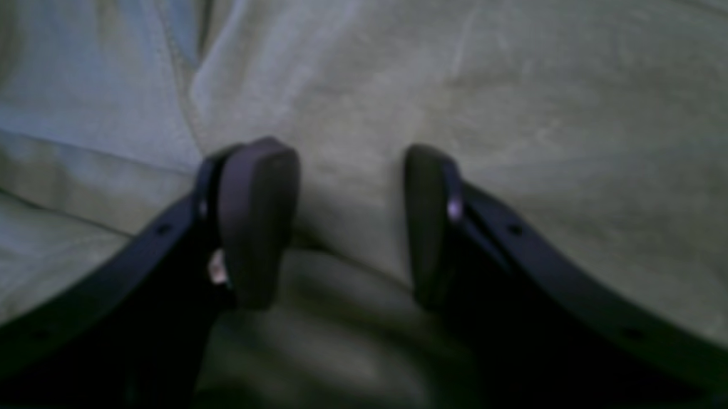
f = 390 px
(1) I want to know how far the spot at (688, 249) is from the camera. Give it in inches. Return JSON.
Solution: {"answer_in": 4.6}
(2) What is the distance between the camera and the spot at (623, 13) in inches? Return JSON.
Solution: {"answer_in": 4.5}
(3) I want to know how far the spot at (361, 365) is from the spot at (344, 161). Give it in inches. Return JSON.
Solution: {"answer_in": 2.2}
(4) From this vantage point, how far off is the spot at (0, 300) in inches? Return JSON.
Solution: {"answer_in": 4.4}
(5) How far off is the spot at (688, 249) from the spot at (0, 300) in inches? Return JSON.
Solution: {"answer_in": 8.0}
(6) Let me know the depth of the spot at (344, 161). Give it in inches. Return JSON.
Solution: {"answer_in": 4.5}
(7) Distance of the spot at (55, 239) from the lens in inches? Return JSON.
Solution: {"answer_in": 4.5}
(8) Please report the distance between the lens and the spot at (373, 303). Give it in inches. Return JSON.
Solution: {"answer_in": 4.1}
